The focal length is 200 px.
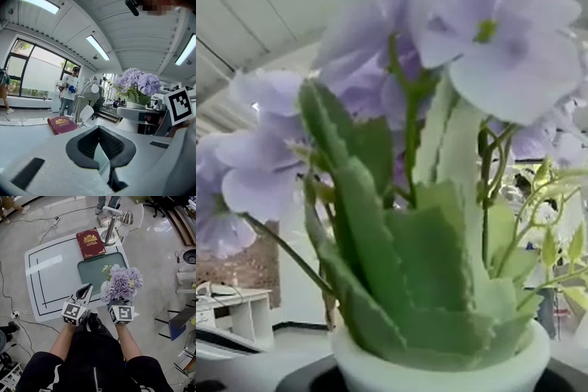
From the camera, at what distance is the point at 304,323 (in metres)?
2.964

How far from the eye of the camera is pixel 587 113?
2.000 m

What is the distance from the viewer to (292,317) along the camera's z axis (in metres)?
3.050

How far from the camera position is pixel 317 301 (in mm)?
2987

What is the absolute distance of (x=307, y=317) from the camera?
2.966 m
